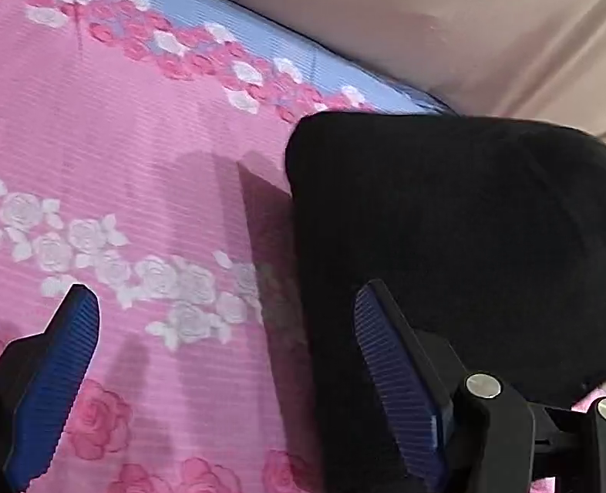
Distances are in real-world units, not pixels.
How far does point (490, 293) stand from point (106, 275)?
0.661ft

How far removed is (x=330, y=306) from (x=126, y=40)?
0.946 ft

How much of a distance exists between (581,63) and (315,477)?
2.232 feet

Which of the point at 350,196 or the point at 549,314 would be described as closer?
the point at 549,314

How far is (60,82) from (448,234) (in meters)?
0.275

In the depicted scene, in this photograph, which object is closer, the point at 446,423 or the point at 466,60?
the point at 446,423

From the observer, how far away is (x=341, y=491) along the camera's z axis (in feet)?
0.775

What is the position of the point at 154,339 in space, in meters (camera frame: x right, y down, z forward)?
(-0.076, 0.050, 0.237)

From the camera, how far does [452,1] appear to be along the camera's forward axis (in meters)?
0.513

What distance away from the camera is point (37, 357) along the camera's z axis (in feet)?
0.261

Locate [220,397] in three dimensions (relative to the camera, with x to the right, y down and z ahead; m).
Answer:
(-0.042, 0.082, 0.243)

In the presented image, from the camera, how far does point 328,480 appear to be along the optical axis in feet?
0.806

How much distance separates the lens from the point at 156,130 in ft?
1.078

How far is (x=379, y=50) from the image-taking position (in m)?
0.599

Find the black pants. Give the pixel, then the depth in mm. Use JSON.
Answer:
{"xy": [474, 265], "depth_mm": 240}

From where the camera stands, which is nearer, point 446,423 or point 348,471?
point 446,423

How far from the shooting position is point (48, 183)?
0.242 m

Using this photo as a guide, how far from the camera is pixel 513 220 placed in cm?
24.0
